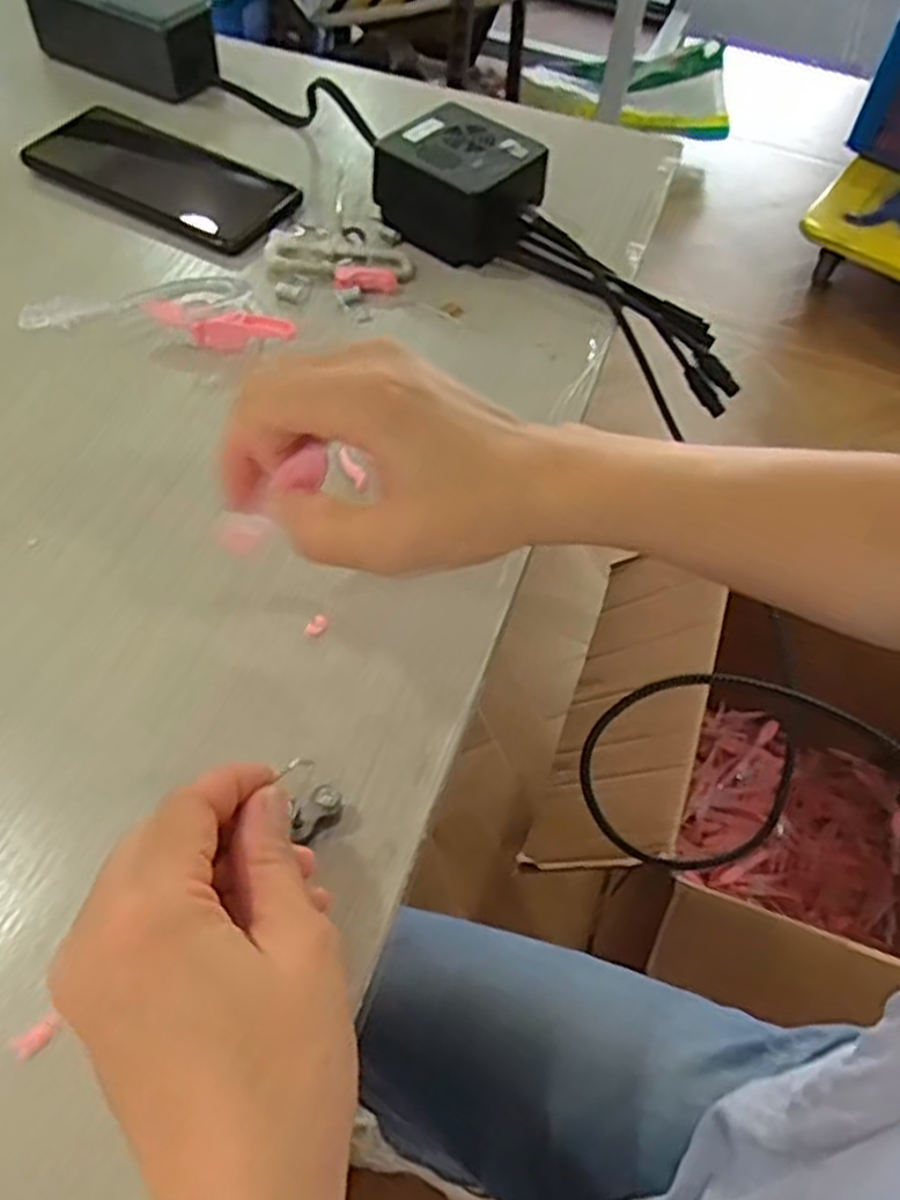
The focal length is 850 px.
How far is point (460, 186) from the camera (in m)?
0.477
